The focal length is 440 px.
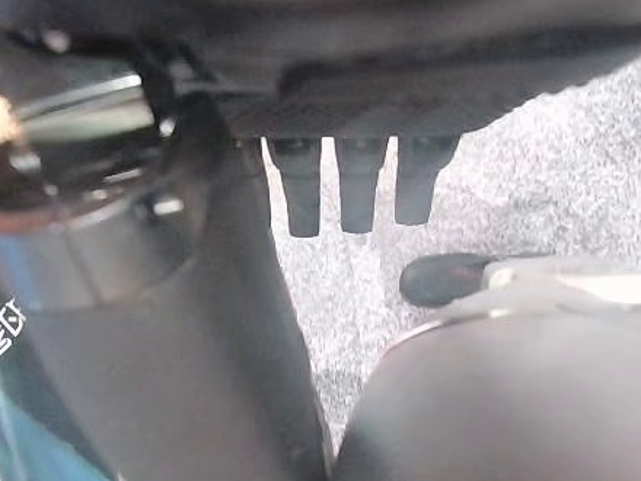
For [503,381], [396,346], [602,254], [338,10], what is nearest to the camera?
[338,10]

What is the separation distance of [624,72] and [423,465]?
2.154 ft

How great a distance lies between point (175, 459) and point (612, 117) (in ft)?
2.145

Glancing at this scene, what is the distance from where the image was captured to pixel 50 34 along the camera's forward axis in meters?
0.046

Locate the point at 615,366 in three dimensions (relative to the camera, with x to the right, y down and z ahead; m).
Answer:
(0.042, 0.018, 0.061)

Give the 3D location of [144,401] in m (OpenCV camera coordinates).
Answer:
(-0.025, 0.023, 0.062)

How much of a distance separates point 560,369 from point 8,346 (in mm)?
482

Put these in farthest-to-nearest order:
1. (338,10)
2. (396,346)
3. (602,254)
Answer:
(602,254) → (396,346) → (338,10)

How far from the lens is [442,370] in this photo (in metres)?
0.086

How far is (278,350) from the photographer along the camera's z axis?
7.2 centimetres

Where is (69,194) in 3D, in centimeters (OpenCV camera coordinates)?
(-2.7, -0.5, 4.8)

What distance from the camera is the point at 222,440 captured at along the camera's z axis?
7.1cm

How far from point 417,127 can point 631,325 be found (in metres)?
0.045

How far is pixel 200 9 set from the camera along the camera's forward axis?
0.043 meters

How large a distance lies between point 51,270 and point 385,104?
4.6 cm

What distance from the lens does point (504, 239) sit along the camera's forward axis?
1.929 ft

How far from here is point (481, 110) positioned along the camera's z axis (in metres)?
0.065

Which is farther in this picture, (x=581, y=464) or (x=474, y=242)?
(x=474, y=242)

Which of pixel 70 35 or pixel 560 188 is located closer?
pixel 70 35

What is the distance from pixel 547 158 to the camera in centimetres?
57.6

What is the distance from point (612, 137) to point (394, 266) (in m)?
0.317

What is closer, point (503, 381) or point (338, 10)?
point (338, 10)

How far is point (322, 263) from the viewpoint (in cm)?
65.9
